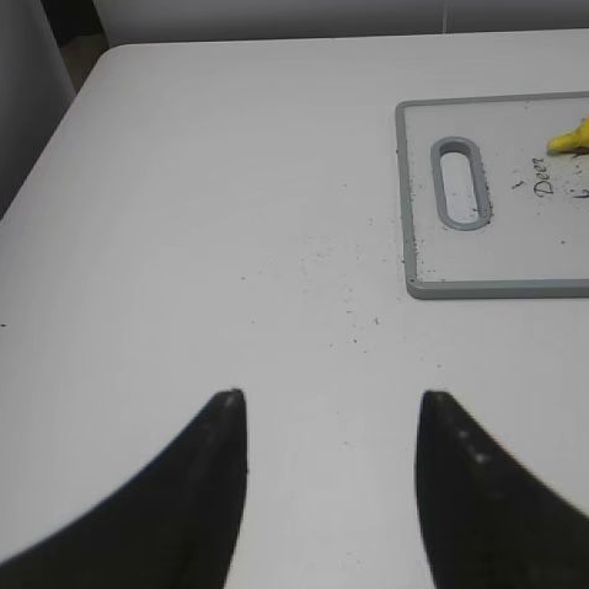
What is the projected distance from the fingertips to the cutting board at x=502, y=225 along the approach direction in inches? Format: JSON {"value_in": 13.1}
Is the cutting board positioned to the left or right of the gripper in this frame? Format: JSON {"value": "right"}
